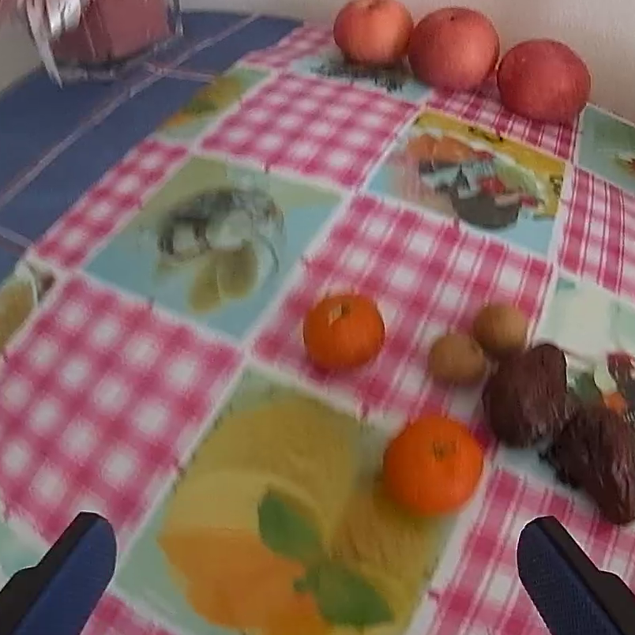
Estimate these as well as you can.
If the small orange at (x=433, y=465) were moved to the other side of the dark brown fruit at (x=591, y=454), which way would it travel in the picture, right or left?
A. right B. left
A
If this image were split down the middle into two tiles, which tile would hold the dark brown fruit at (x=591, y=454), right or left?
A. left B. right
B
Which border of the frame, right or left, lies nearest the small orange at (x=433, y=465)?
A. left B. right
B
